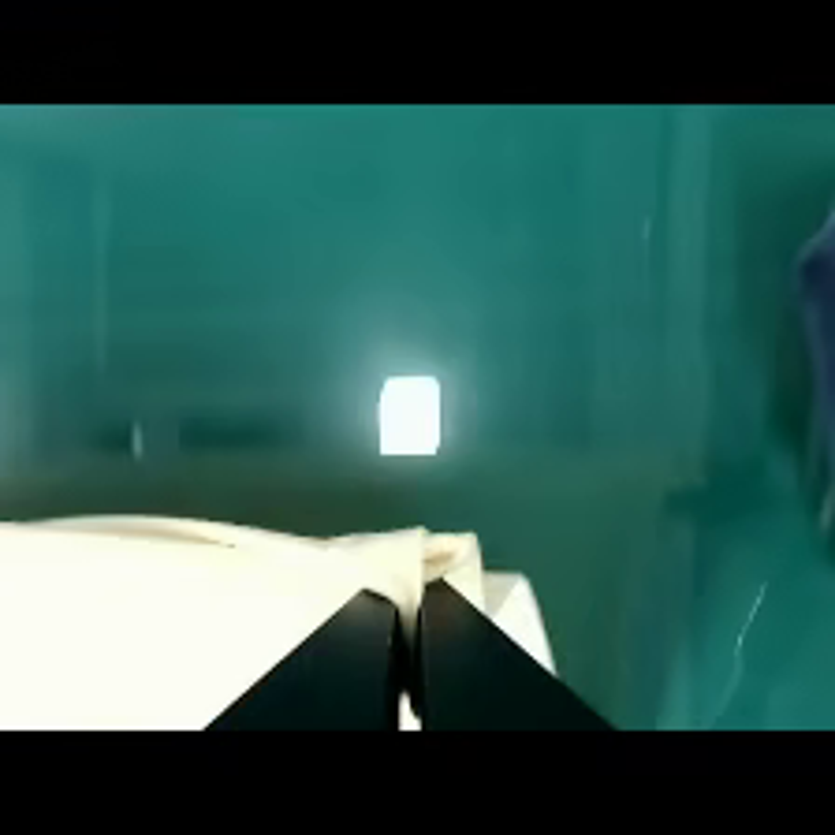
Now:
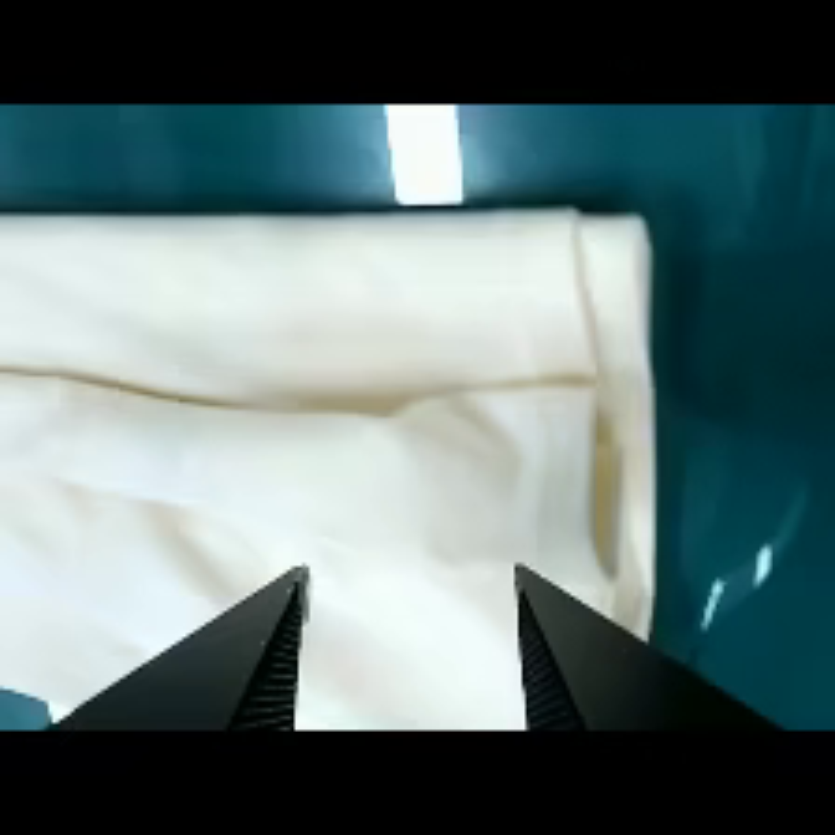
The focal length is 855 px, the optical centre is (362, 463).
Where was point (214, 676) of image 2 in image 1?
on the gripper
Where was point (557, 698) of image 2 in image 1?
on the gripper
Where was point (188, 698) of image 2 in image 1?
on the gripper
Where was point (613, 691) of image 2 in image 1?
on the gripper
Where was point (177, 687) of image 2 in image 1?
on the gripper
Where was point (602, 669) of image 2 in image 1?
on the gripper
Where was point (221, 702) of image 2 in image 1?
on the gripper
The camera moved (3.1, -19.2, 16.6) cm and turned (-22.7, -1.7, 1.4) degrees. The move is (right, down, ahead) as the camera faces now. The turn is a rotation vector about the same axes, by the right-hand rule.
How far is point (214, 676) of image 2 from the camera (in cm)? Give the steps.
Match in image 1: it moves with the camera, so can't triangulate
Estimated depth ≈ 11.8 cm
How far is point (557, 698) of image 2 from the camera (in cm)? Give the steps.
Match in image 1: it moves with the camera, so can't triangulate
Estimated depth ≈ 14.1 cm
